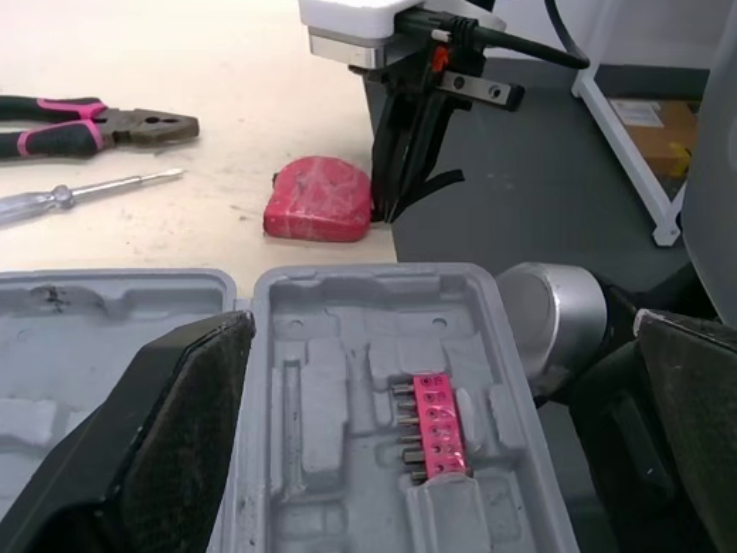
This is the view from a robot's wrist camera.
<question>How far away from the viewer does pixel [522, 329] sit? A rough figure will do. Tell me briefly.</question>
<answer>382 millimetres from the camera.</answer>
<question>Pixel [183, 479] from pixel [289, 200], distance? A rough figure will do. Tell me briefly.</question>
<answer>Around 251 millimetres, point to point.</answer>
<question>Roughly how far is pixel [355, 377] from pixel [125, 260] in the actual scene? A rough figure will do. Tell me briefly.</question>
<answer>Approximately 144 millimetres.</answer>
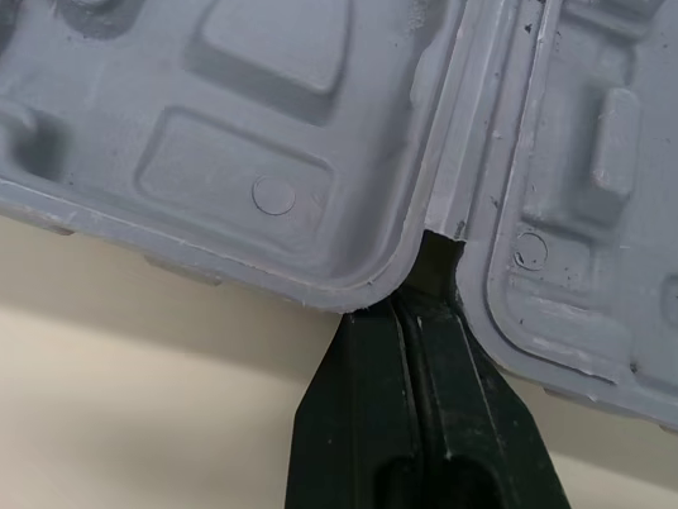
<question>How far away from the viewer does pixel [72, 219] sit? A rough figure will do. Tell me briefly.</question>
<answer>72 millimetres from the camera.</answer>
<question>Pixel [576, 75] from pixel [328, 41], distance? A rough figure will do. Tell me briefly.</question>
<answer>Around 57 millimetres, point to point.</answer>
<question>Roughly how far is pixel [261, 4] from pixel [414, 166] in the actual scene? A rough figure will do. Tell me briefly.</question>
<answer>Approximately 48 millimetres.</answer>
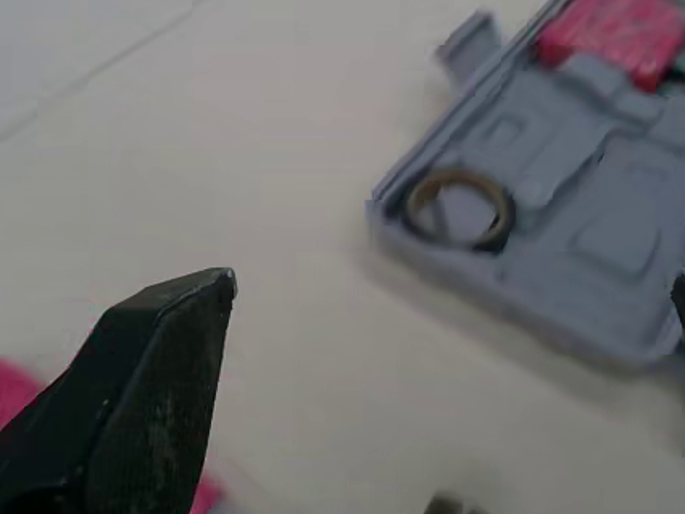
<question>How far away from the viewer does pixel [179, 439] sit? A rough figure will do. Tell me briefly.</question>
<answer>78 millimetres from the camera.</answer>
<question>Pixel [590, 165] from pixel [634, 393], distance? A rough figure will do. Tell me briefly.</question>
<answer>Around 97 millimetres, point to point.</answer>
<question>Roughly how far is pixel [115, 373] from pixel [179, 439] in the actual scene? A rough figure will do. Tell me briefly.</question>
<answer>Approximately 15 millimetres.</answer>
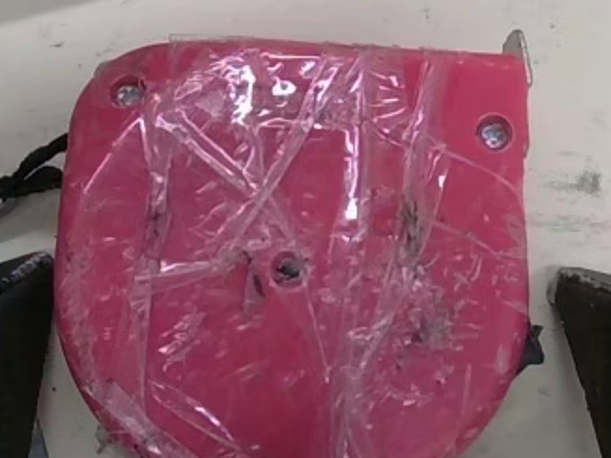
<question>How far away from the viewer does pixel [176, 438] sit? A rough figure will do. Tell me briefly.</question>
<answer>78 millimetres from the camera.</answer>
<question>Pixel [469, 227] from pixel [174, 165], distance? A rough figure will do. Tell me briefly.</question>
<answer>Around 36 millimetres, point to point.</answer>
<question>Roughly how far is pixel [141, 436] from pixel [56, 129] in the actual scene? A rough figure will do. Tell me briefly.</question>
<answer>Approximately 50 millimetres.</answer>
